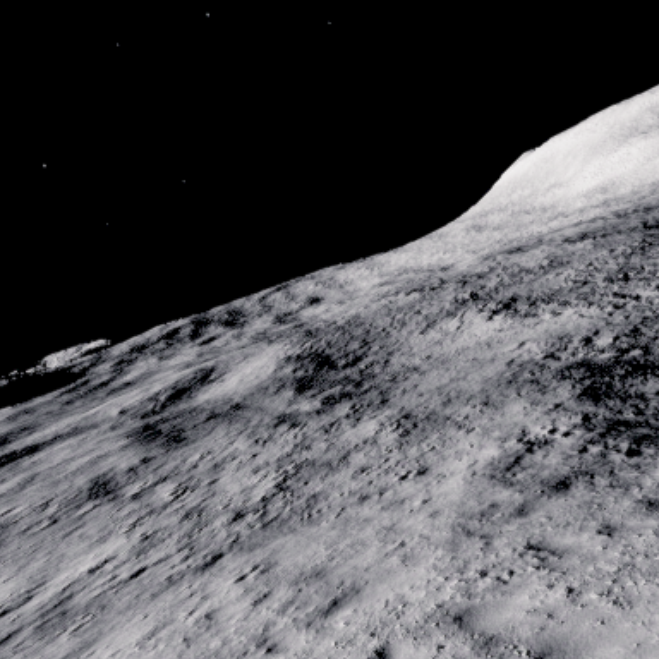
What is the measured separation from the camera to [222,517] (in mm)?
19079

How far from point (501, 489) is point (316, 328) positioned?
221 ft

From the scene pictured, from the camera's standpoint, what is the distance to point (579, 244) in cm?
7377

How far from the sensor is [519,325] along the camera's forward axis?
4432cm

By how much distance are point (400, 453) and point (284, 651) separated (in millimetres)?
13016

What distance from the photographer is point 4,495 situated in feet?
124

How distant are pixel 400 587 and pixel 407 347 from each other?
138 feet

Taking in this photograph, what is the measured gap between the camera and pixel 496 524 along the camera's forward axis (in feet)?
35.4

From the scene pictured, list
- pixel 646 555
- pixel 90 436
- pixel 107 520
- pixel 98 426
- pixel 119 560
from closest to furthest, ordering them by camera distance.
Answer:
1. pixel 646 555
2. pixel 119 560
3. pixel 107 520
4. pixel 90 436
5. pixel 98 426

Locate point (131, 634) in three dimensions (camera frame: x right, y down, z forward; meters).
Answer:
(-3.95, 5.92, 10.95)

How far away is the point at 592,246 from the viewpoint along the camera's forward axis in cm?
6906

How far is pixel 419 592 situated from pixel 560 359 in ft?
79.4

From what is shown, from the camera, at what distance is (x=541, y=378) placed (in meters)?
27.1

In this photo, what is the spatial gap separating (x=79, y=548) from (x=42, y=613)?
6.62 m

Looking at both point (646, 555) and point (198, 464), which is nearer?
point (646, 555)

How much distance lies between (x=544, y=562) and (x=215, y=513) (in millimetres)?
13940

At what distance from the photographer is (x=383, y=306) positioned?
7992cm

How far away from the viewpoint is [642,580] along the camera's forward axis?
6.85 meters

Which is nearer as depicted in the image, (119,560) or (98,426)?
(119,560)

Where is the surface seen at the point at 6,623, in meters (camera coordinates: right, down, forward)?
(-9.02, 8.11, 15.04)

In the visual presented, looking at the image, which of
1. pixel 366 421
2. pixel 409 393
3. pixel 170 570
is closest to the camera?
pixel 170 570

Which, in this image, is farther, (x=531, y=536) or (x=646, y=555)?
(x=531, y=536)

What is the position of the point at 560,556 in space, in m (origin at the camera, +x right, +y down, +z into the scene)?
(3.05, 3.05, 8.28)
